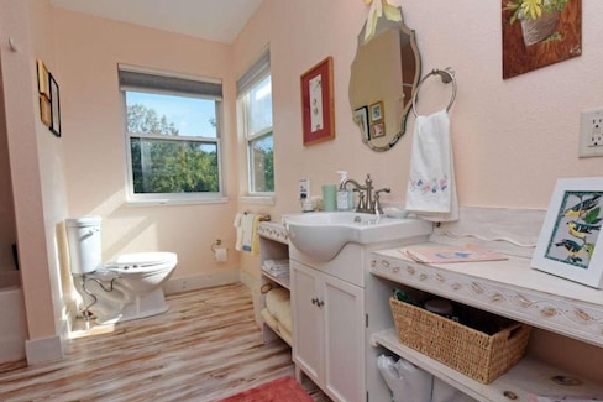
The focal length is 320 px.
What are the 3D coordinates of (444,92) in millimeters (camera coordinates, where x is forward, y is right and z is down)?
(1232, 566, -424)

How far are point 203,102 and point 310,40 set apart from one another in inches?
68.8

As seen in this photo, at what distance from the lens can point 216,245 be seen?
3461 mm

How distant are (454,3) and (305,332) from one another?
151 cm

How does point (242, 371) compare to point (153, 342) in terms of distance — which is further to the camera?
point (153, 342)

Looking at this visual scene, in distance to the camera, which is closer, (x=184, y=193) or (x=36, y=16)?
(x=36, y=16)

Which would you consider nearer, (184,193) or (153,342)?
(153,342)

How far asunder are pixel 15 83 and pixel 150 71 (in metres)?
1.34

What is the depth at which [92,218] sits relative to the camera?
2.62 metres

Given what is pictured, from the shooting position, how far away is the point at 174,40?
329cm

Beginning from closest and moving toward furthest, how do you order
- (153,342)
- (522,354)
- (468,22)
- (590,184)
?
1. (590,184)
2. (522,354)
3. (468,22)
4. (153,342)

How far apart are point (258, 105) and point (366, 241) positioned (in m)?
2.36

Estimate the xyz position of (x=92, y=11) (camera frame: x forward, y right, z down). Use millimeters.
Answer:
(2949, -1727, -1569)

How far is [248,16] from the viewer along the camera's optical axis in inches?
118

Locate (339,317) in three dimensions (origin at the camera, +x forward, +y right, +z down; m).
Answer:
(1.26, 0.16, 0.47)

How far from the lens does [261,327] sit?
2161 millimetres

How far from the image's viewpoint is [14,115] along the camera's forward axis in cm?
199

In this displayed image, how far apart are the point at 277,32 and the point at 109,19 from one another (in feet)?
5.23

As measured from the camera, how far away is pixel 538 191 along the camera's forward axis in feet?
3.05

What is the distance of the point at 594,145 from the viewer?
2.63 ft

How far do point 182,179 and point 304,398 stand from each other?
2.53 metres

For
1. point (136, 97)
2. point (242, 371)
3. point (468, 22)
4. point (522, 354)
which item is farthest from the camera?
point (136, 97)

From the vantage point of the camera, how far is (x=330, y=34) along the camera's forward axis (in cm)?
191
